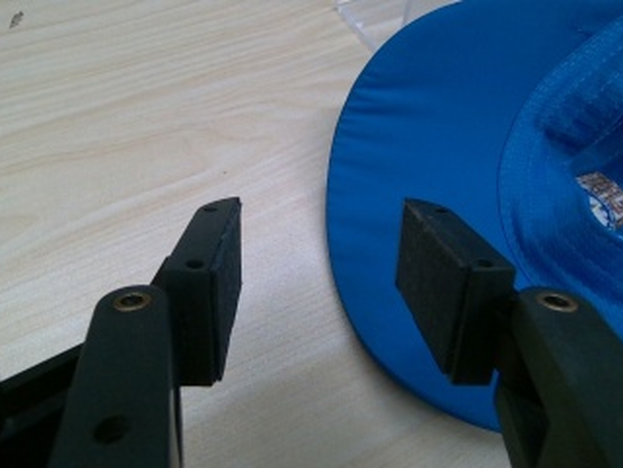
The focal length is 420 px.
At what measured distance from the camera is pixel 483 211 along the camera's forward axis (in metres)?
0.170

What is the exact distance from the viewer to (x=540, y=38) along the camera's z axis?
0.174 metres

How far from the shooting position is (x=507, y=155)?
0.175 m

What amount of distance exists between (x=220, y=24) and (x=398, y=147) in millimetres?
132

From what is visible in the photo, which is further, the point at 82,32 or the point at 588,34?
the point at 82,32

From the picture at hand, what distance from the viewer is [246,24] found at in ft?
0.771

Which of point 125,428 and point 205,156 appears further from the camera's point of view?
point 205,156

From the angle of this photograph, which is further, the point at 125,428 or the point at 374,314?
the point at 374,314

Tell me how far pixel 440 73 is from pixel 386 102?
2.5 cm

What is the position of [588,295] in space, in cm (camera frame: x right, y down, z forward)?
(9.9, 2.2, 15.5)

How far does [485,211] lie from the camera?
0.556 ft

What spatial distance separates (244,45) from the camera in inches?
8.87

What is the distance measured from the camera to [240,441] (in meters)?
0.130

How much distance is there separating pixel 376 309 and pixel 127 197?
111 millimetres

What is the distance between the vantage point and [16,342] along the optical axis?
141mm

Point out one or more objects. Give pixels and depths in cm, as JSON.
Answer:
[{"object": "blue brim", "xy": [425, 147], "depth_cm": 17.7}]

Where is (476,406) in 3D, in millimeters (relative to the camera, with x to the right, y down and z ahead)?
(51, 54, 134)

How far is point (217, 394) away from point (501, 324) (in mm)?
94
